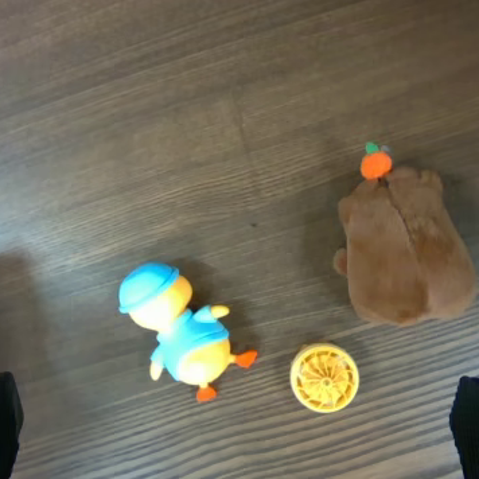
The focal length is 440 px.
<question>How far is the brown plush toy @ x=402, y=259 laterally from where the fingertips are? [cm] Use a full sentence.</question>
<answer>The side offset from the fingertips to the brown plush toy @ x=402, y=259 works out to 10.1 centimetres right.</answer>
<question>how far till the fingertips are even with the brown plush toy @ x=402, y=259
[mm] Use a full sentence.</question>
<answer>Along the gripper's pointing direction, the brown plush toy @ x=402, y=259 lies ahead of the fingertips by 171 millimetres.</answer>
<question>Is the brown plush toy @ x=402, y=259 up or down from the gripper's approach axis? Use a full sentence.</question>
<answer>In the gripper's frame, pointing straight at the brown plush toy @ x=402, y=259 requires the gripper to move down.</answer>
